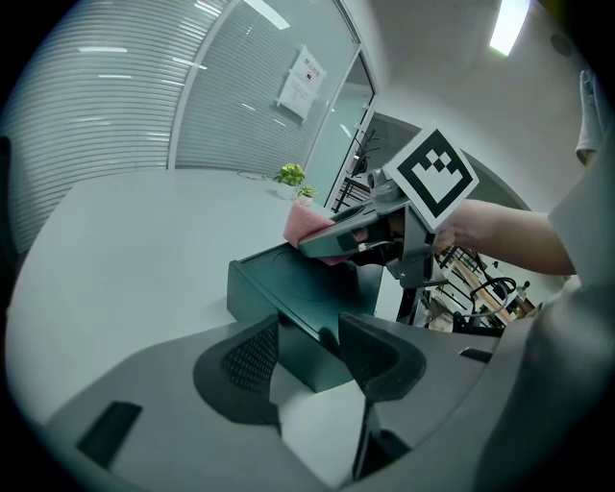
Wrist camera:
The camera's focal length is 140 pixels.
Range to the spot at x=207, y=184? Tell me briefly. 44.7 centimeters from the camera.
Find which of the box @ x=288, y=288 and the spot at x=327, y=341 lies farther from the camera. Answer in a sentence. The box @ x=288, y=288 is further away.
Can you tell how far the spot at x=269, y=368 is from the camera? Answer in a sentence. The depth is 7.8 centimeters.
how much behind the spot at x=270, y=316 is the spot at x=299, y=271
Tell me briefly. Roughly 5.9 centimeters.
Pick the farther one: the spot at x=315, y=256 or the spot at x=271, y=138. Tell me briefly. The spot at x=271, y=138, by depth.
